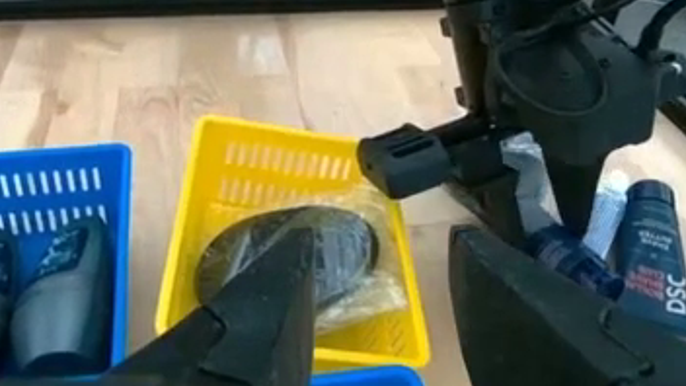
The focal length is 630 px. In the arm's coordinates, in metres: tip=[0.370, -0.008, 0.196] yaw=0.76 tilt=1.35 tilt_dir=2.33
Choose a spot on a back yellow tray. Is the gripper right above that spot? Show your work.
Back yellow tray: at (258, 166)
Spot straight below the gripper: below the image
Offset right in the image ≈ -0.042 m
Offset up in the image ≈ 0.224 m
Image right, in the arm's axes = (cos(yaw), sin(yaw)) = (cos(0.76), sin(0.76)) = (0.725, 0.689)
Image up, in the arm's axes = (-sin(yaw), cos(yaw)) = (-0.689, 0.725)
Move = offset right · image right + offset up · image up = -0.042 · (0.725, 0.689) + 0.224 · (-0.689, 0.725) = (-0.185, 0.133) m
Target = tip + move = (0.370, -0.008) + (-0.185, 0.133) = (0.185, 0.125) m
Distance to move = √((-0.185)² + 0.133²) = 0.228 m
Lined up (within 0.02 m)? 0.228 ≥ 0.02, so no
